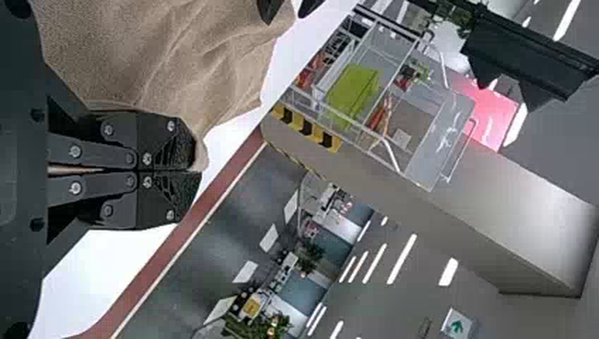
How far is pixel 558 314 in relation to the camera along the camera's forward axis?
6.854 feet

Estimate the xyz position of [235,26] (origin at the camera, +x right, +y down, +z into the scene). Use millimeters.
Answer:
(-90, -185, 397)

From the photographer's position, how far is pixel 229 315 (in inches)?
311.82

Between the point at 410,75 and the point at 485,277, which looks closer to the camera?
the point at 410,75

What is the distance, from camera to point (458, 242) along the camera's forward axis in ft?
8.13

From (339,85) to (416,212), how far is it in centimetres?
130.8

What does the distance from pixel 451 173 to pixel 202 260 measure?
9.932ft

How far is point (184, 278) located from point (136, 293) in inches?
36.96

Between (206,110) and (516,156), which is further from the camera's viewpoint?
(516,156)

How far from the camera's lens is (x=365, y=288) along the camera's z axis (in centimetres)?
785.3

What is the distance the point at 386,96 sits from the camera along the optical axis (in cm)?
175.4

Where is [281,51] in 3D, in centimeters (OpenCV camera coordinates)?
(-4.5, -23.3, 61.2)

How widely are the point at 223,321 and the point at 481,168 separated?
7307mm

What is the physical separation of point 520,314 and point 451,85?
1.94 meters

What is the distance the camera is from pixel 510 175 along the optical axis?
2.32 metres

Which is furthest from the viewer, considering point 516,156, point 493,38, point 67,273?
point 516,156

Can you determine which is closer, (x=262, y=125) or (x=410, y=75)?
(x=410, y=75)

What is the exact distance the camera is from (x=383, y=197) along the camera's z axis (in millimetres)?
2615

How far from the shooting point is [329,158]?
8.597 ft

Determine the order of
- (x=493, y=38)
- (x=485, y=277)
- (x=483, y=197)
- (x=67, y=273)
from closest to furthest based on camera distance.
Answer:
1. (x=67, y=273)
2. (x=493, y=38)
3. (x=483, y=197)
4. (x=485, y=277)

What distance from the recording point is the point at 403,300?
4.98m

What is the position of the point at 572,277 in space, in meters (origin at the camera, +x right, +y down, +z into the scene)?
(1.819, 0.741, 2.061)

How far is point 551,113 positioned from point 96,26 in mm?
5013
